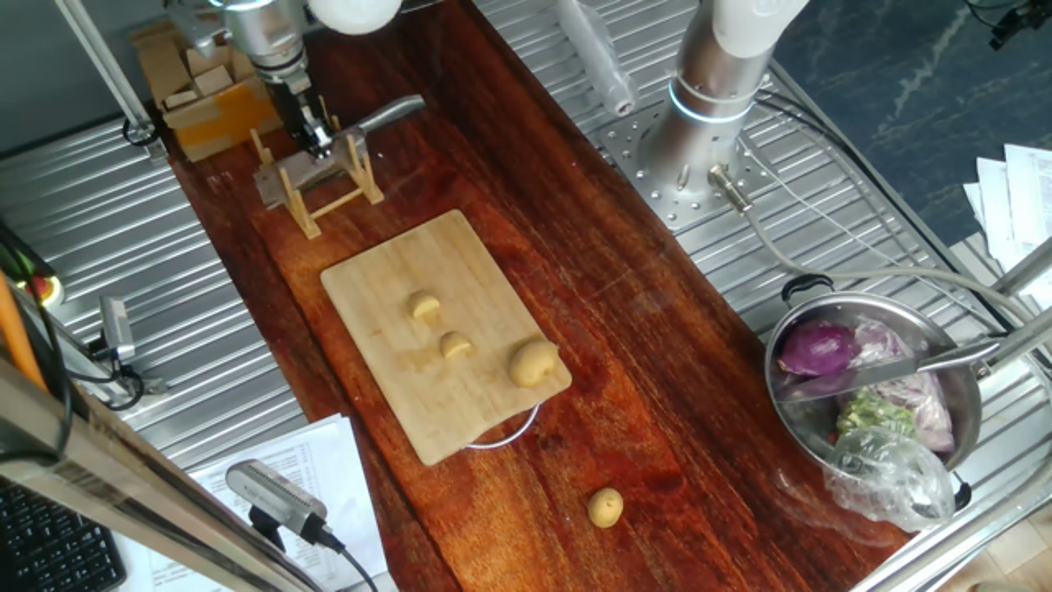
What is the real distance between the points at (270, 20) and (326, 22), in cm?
13.5
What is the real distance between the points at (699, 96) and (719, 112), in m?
0.040
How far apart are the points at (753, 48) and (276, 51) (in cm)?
58.9
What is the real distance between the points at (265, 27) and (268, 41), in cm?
2.1
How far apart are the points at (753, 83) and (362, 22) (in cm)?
54.0
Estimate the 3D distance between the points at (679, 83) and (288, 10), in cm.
52.8
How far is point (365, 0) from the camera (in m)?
0.757
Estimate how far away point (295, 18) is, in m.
0.891
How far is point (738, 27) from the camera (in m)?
0.923
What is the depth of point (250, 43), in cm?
88.7
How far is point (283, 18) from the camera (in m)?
0.875
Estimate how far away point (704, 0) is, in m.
0.955
